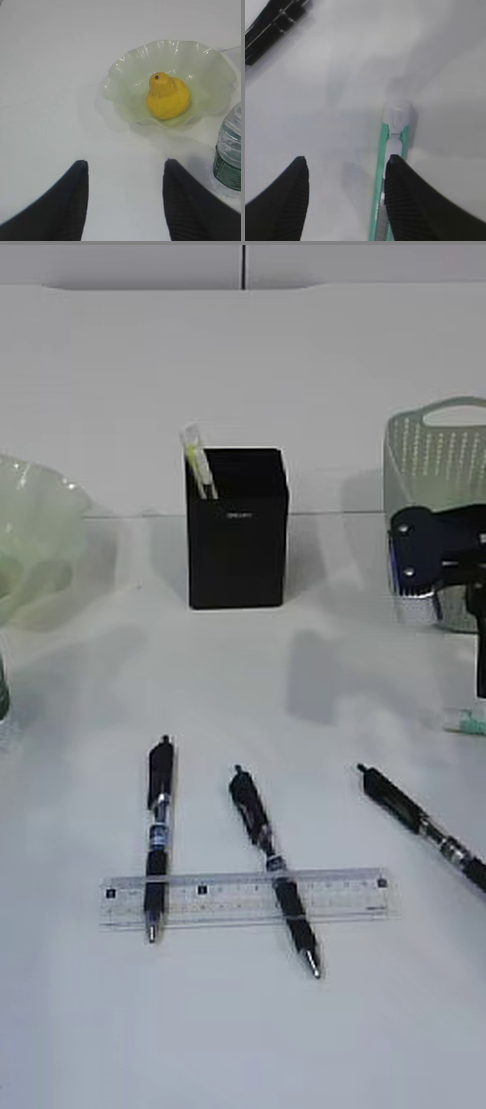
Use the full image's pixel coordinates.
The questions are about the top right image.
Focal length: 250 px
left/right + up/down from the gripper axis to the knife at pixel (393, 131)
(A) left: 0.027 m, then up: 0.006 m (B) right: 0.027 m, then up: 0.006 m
B
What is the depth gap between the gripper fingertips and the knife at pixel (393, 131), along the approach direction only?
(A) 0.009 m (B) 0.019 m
B
